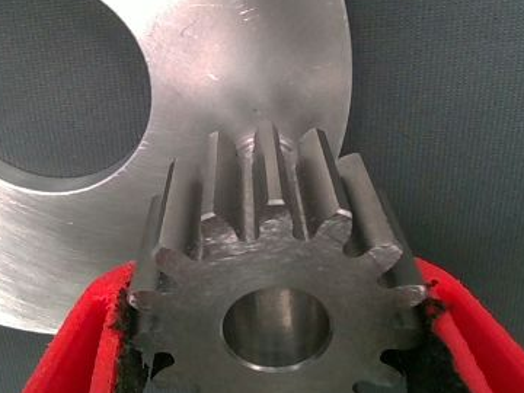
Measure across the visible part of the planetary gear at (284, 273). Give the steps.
True size ≈ 4.0 cm
Opposite edges: (142, 348), (389, 218)
Size in pixels = √((389 - 142)² + (348 - 218)²) = 279 px
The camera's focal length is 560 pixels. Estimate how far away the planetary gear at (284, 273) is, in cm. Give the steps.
Distance from the camera = focal length × true size / size in pixels = 560 × 4.0 / 279 = 8.0 cm
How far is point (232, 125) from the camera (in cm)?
12.7
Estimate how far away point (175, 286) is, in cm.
7.7
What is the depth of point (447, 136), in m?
0.133
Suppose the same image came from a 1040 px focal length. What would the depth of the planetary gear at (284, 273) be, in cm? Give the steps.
Distance from the camera = focal length × true size / size in pixels = 1040 × 4.0 / 279 = 14.9 cm
